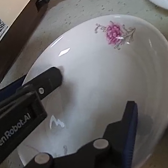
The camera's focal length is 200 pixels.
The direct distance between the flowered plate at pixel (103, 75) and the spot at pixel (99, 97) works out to 1.9 cm.
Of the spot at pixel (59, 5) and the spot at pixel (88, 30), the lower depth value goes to the spot at pixel (88, 30).
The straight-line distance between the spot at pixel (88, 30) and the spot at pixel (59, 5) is 15.7 cm.
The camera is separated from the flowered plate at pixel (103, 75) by 16.4 cm.
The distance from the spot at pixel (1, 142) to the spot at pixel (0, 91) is 9.8 cm.
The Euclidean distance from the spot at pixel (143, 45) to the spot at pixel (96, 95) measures 5.4 cm.
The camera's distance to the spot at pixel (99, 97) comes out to 15.8 cm.
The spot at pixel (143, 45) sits 14.3 cm from the camera.
